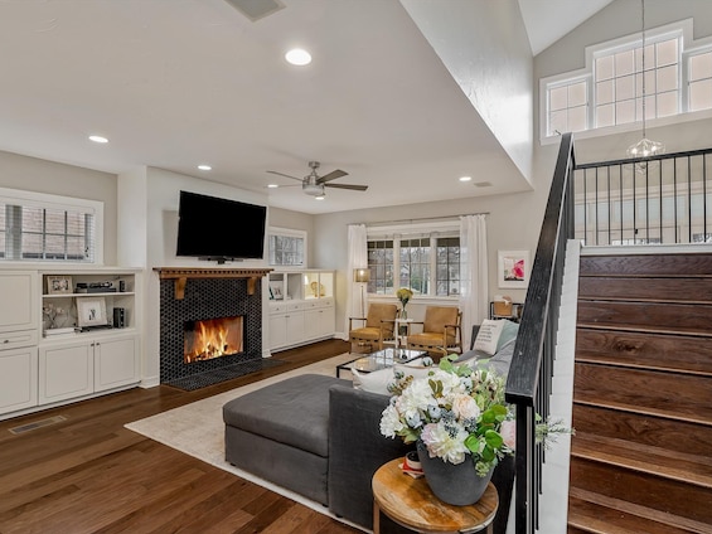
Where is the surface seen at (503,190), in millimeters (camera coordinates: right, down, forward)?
(2317, -1200, 6002)

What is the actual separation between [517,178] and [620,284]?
2952 millimetres

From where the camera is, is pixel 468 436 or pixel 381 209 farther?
pixel 381 209

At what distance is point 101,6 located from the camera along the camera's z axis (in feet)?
5.99

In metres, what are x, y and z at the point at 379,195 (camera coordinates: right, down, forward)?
(0.40, -1.19, 6.37)

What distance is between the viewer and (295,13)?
1860mm

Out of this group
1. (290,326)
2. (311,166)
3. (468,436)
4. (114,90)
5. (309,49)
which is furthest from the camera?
(290,326)

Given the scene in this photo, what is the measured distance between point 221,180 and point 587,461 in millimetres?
5167

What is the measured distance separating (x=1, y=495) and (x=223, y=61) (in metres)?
3.13

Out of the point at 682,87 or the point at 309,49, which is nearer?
the point at 309,49

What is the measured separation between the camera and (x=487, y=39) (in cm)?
335

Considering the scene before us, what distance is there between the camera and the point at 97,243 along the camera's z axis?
16.0 ft

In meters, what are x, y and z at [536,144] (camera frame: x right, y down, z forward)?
(2.84, -1.94, 6.03)

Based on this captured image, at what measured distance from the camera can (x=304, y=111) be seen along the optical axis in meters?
2.99

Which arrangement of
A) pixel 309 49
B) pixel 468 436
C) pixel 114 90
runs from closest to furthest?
1. pixel 468 436
2. pixel 309 49
3. pixel 114 90

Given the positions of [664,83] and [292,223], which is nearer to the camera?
[664,83]

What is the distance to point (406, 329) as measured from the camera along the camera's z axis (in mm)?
6431

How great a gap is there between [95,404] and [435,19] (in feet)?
15.7

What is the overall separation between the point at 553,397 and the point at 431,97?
6.91 feet

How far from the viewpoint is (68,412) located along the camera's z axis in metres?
3.87

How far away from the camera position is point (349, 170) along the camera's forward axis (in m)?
4.77

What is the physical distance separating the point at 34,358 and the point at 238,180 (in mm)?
3065

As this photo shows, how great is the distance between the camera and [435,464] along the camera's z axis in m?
1.42
